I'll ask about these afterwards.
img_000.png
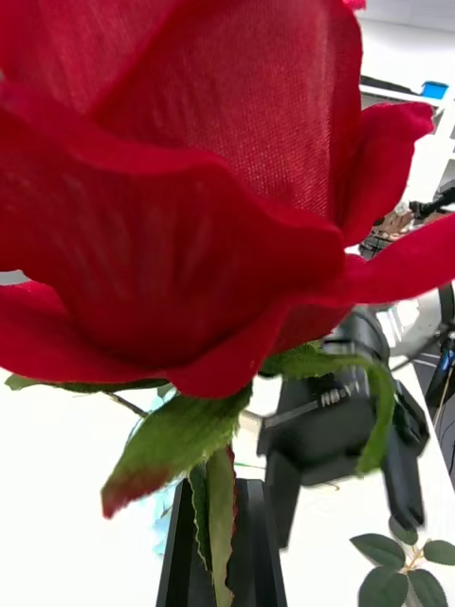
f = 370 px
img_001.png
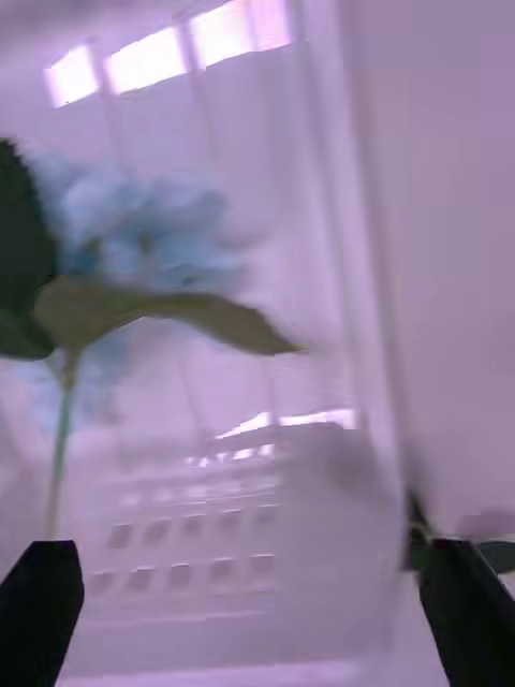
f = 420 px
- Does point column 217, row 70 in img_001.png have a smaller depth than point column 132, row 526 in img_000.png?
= Yep.
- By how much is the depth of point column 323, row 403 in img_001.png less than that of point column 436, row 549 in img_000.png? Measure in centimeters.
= 14.0
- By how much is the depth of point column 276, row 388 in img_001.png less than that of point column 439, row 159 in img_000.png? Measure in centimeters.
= 200.2
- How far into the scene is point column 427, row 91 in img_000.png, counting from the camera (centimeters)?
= 460.2
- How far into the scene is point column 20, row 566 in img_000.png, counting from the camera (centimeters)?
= 34.5
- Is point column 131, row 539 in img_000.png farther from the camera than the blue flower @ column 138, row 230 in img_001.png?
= Yep.
